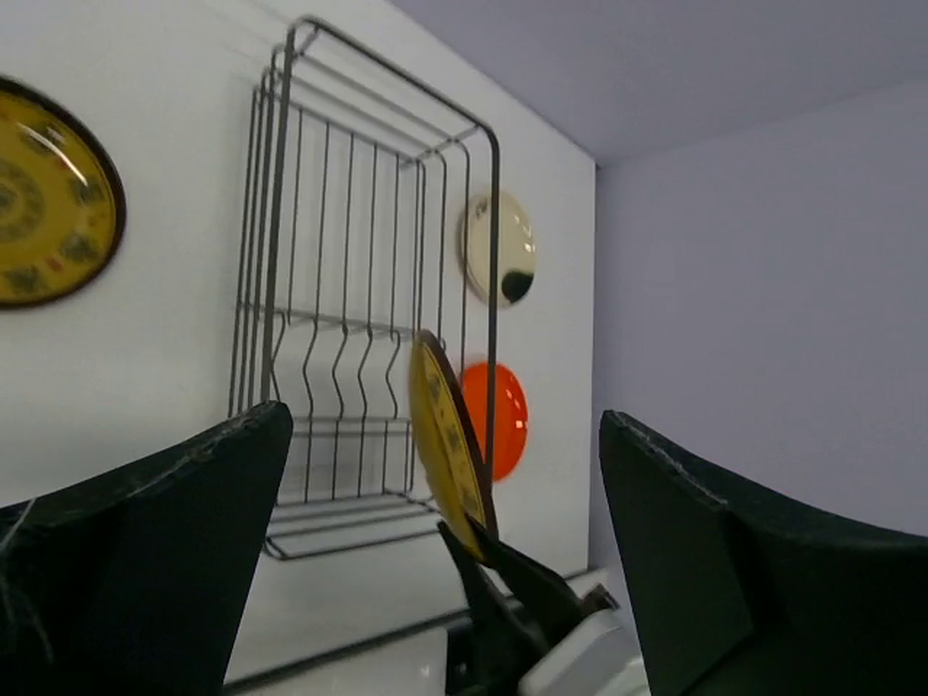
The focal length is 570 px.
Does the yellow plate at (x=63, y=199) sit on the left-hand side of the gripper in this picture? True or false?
True
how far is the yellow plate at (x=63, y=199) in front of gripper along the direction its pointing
I'd say 0.246 m.
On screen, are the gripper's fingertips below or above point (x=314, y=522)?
The gripper's fingertips appear above point (x=314, y=522) in the picture.
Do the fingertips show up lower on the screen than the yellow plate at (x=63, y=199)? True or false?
True.
